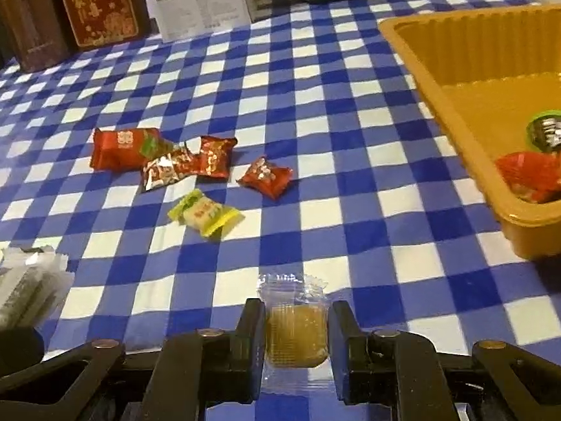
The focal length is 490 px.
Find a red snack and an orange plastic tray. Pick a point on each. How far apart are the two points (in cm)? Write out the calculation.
Red snack: pixel (270, 178), depth ≈ 34.9 cm
Orange plastic tray: pixel (485, 70), depth ≈ 42.6 cm
Offset across the image ≈ 22.6 cm
Depth offset = 42.6 - 34.9 = 7.7 cm
Total distance = sqrt(offset across the image^2 + depth offset^2) = sqrt(22.6^2 + 7.7^2) = 23.9 cm
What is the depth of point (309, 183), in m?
0.358
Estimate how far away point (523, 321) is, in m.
0.235
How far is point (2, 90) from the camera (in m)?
0.644
